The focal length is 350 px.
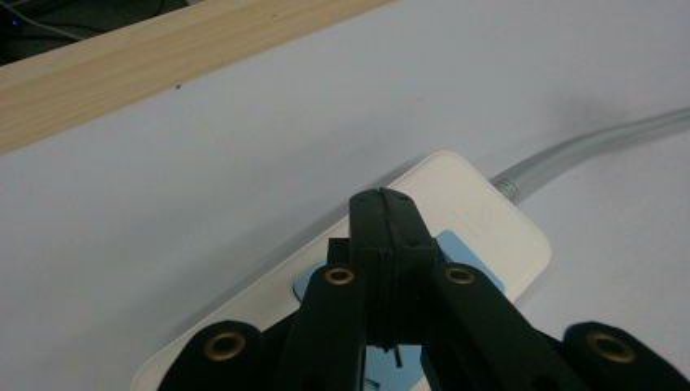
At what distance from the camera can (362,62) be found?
234 millimetres

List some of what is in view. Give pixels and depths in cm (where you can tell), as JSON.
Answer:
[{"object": "cord", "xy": [586, 150]}, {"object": "power strip", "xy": [480, 215], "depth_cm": 15.7}]

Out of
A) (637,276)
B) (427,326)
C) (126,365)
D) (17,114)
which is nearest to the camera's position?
(427,326)

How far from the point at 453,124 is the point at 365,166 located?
6.4cm

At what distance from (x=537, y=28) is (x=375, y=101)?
0.15m

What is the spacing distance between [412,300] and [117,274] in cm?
15.0

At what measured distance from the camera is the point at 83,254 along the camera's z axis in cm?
16.8

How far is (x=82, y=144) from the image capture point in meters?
0.19

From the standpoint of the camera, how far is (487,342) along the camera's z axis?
0.06 metres

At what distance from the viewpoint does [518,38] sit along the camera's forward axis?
25.5cm

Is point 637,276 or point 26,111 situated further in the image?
point 26,111

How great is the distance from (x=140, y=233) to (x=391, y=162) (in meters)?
0.14

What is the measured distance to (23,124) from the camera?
0.22 metres

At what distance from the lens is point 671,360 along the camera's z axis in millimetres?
163

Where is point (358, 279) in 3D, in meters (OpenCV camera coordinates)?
(0.003, 0.017, 0.072)

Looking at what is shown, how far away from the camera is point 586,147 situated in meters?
0.21

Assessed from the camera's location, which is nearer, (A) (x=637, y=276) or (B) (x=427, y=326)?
(B) (x=427, y=326)

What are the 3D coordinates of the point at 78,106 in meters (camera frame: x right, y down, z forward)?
(-0.174, -0.058, 0.229)
